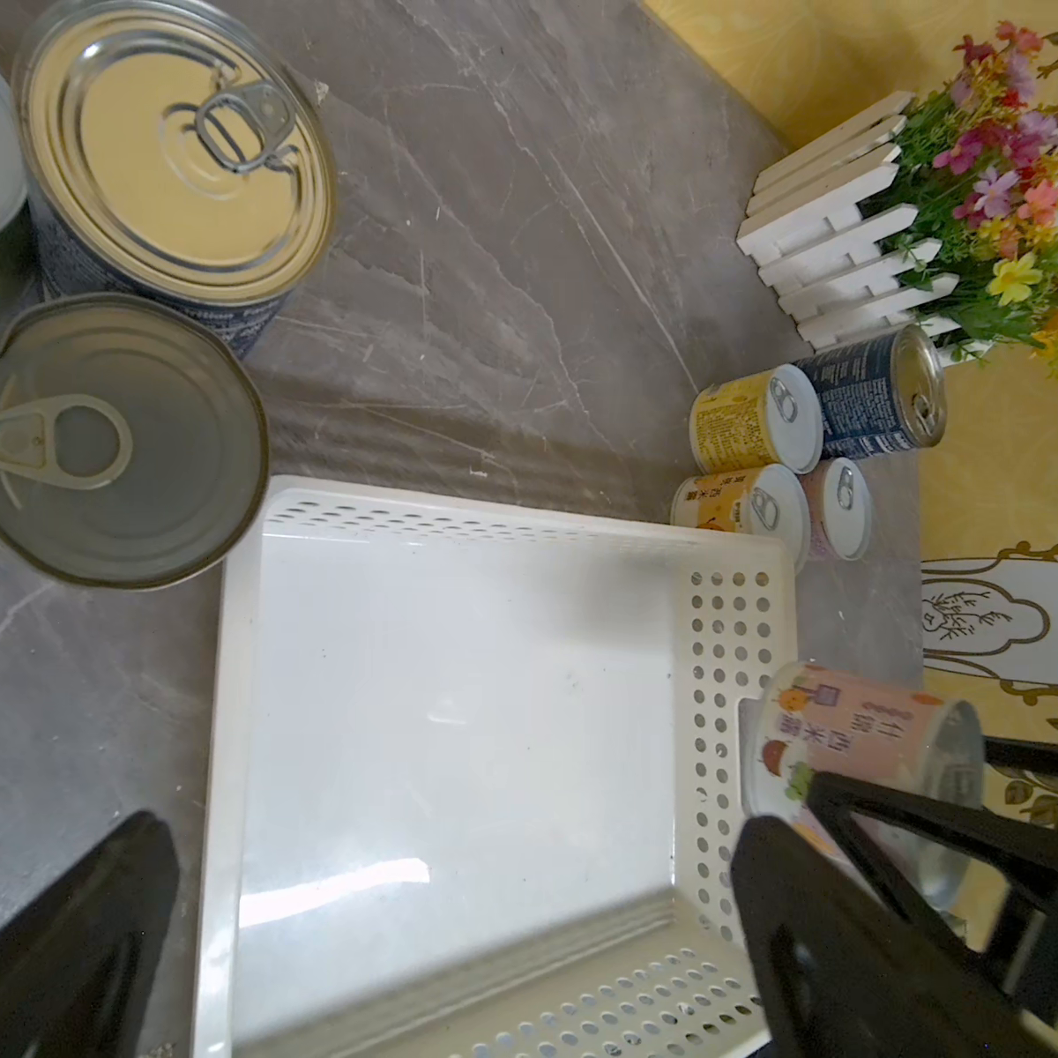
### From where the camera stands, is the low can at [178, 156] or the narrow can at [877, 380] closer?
The low can.

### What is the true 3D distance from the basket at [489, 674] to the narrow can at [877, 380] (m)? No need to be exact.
0.34 m.

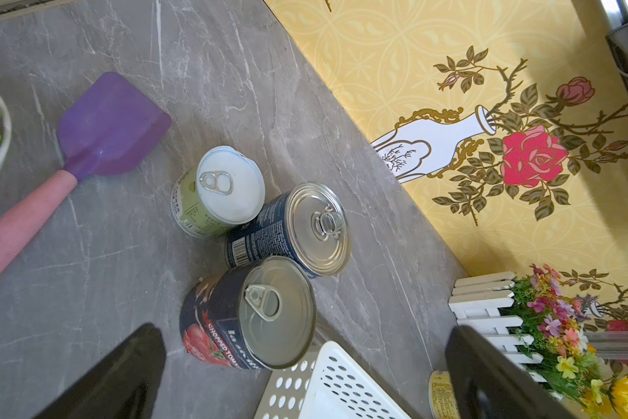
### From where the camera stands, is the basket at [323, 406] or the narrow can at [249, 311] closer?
The narrow can.

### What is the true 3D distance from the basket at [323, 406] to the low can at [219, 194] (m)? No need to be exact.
0.26 m.

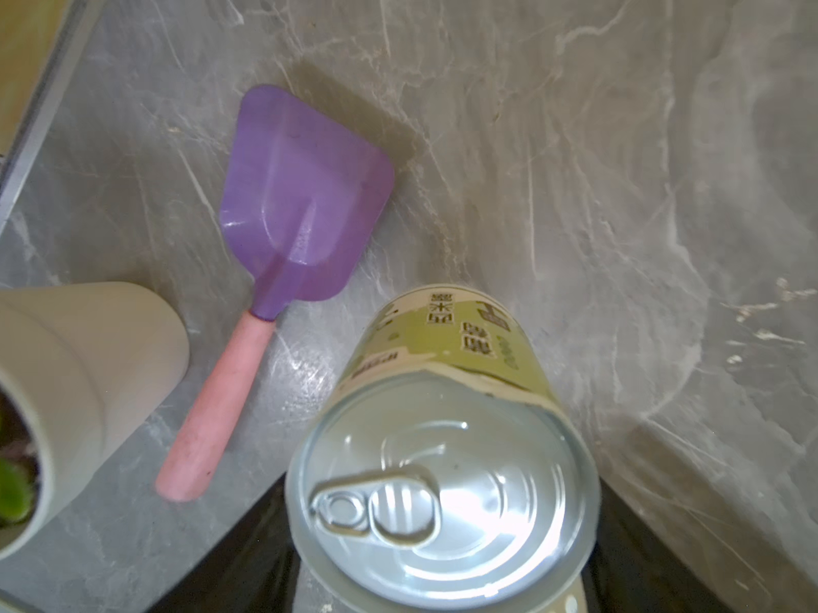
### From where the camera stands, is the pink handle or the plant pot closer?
The plant pot.

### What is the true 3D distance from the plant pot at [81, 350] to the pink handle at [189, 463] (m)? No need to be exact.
0.08 m.

